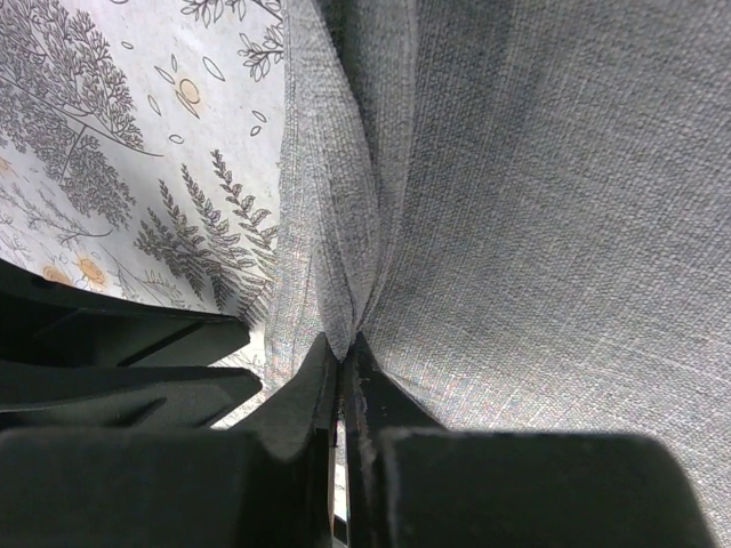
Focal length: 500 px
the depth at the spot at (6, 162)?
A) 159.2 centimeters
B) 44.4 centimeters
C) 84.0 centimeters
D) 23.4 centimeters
D
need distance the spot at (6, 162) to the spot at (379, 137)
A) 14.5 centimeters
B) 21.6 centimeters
B
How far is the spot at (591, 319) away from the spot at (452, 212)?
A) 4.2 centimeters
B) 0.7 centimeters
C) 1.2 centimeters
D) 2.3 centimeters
A
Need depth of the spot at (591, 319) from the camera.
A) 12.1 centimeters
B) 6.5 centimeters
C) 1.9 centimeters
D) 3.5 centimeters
A
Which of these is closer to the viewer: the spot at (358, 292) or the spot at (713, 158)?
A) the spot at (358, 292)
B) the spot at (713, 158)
B
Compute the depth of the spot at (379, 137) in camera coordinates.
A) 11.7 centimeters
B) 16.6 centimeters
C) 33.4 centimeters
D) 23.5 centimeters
A
